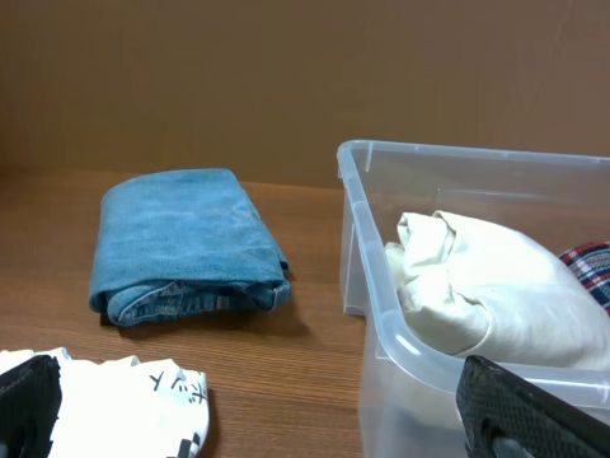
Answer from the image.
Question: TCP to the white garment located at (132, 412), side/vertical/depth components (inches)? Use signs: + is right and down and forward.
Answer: (-3.0, 5.2, 3.9)

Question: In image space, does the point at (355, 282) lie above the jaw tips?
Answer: yes

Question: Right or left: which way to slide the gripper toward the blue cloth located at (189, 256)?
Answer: left

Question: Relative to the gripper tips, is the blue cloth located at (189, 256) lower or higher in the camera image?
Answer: higher

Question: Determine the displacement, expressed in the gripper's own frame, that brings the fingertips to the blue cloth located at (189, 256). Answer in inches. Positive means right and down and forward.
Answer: (-2.5, 4.2, 9.5)

